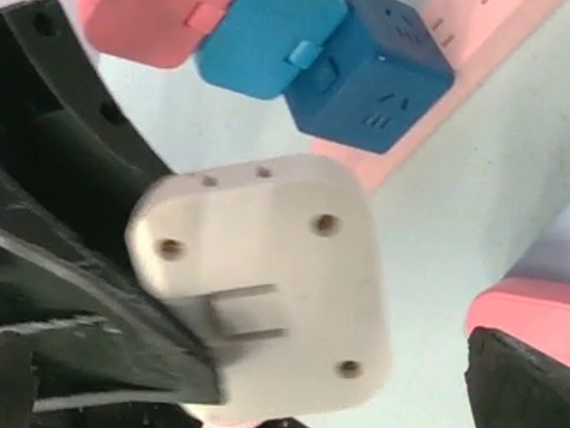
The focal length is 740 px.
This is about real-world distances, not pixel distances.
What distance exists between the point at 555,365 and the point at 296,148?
0.394 m

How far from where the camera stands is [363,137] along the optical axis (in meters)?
0.382

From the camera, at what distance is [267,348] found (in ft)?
0.573

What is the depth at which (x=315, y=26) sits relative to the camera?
0.344 meters

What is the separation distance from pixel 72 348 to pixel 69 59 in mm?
87

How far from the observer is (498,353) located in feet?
0.433

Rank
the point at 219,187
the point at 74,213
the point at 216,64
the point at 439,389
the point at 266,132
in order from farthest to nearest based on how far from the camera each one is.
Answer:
the point at 266,132 > the point at 439,389 > the point at 216,64 > the point at 74,213 > the point at 219,187

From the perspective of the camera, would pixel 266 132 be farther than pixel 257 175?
Yes

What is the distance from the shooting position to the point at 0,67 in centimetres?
21.4

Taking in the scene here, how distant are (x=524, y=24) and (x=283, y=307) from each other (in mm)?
252

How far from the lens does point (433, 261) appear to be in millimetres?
403

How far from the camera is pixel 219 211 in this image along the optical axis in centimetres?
16.5

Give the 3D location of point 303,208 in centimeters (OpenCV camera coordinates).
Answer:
(0.4, -0.1, 16.3)

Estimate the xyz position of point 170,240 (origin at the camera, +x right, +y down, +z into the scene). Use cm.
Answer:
(-2.7, 0.6, 17.2)

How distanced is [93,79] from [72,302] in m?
0.074

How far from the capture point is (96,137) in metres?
0.211

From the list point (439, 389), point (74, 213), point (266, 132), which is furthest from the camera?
point (266, 132)

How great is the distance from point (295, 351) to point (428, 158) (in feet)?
0.855

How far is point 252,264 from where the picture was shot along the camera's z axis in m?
0.168

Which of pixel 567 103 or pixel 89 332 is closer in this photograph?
pixel 89 332

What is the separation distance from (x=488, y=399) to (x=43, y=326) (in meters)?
0.113

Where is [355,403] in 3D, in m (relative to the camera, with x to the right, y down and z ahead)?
(0.017, 0.047, 0.180)
